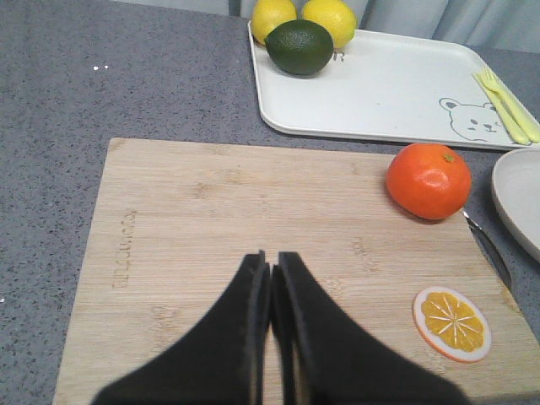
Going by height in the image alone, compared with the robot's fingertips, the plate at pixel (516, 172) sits higher.
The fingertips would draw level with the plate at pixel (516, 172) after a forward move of 34.1 cm.
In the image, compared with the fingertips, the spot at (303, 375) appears lower.
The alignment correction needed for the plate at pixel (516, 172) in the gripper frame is 27.9 cm to the right and 7.8 cm down.
